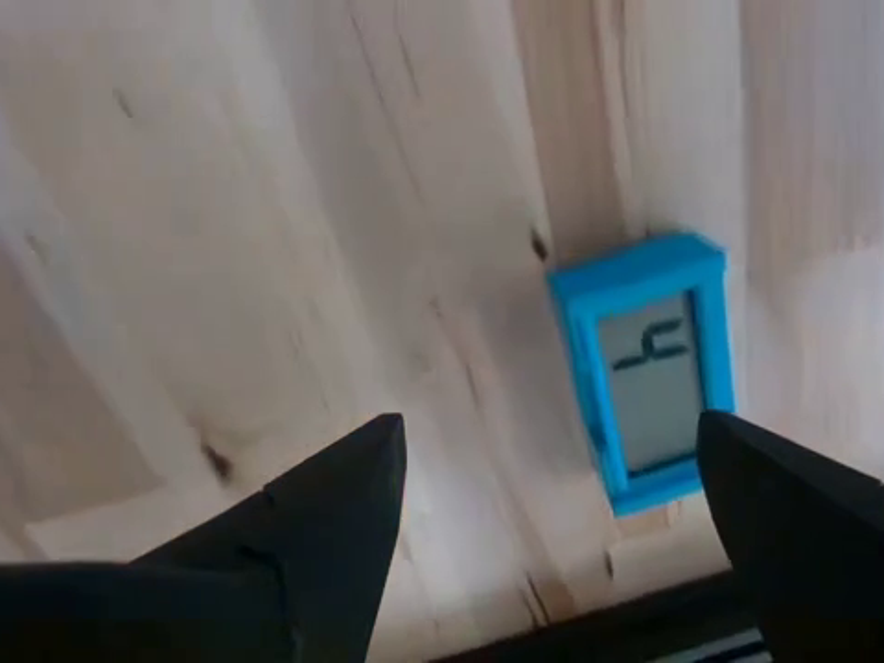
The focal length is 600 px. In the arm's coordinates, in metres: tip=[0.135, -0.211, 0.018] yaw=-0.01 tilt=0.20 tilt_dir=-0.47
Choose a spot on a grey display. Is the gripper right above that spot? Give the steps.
Grey display: at (649, 334)
Spot straight below the gripper: (529, 350)
Error right in the image ≈ 0.024 m
Error up in the image ≈ 0.007 m
Image right, in the arm's axes = (cos(yaw), sin(yaw)) = (cos(-0.01), sin(-0.01)) = (1.000, -0.010)
Image up, in the arm's axes = (-sin(yaw), cos(yaw)) = (0.010, 1.000)
Move = error right × image right + error up × image up = 0.024 × (1.000, -0.010) + 0.007 × (0.010, 1.000) = (0.024, 0.007) m
Target = tip + move = (0.135, -0.211) + (0.024, 0.007) = (0.159, -0.204) m
Length of the move = √(0.024² + 0.007²) = 0.025 m
Lined up (within 0.02 m)? 0.025 ≥ 0.02, so no
